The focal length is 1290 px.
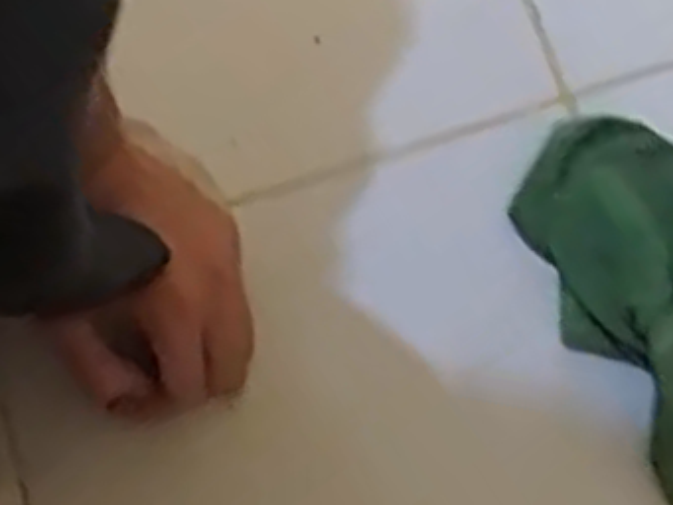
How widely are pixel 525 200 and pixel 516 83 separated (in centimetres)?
6.3

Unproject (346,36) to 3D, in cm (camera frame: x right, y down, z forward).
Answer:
(0.5, -10.6, 64.0)

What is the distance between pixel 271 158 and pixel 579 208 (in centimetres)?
15.2

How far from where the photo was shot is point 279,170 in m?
0.625

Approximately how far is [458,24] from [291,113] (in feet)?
0.313

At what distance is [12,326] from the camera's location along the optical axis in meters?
0.603

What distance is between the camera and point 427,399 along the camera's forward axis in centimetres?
69.0

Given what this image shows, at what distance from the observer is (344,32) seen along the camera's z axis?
64.2 cm

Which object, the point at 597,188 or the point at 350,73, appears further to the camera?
the point at 350,73

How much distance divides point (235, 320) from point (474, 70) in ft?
0.576

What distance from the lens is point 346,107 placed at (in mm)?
630

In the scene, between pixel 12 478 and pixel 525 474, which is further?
pixel 525 474

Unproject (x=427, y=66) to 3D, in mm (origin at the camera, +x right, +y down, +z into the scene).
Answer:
(45, -92, 634)

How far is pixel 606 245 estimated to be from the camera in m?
0.559

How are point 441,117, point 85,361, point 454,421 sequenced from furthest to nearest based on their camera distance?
point 454,421 > point 441,117 > point 85,361

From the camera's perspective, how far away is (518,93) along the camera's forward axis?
624mm

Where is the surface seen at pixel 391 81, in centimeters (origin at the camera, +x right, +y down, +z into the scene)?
(2.7, -8.3, 63.1)

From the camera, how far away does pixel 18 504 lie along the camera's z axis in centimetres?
57.9

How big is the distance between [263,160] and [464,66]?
0.109 metres

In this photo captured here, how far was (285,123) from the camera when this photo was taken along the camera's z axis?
24.85 inches

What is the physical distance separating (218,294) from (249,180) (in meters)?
0.083

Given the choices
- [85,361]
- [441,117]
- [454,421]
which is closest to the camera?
[85,361]
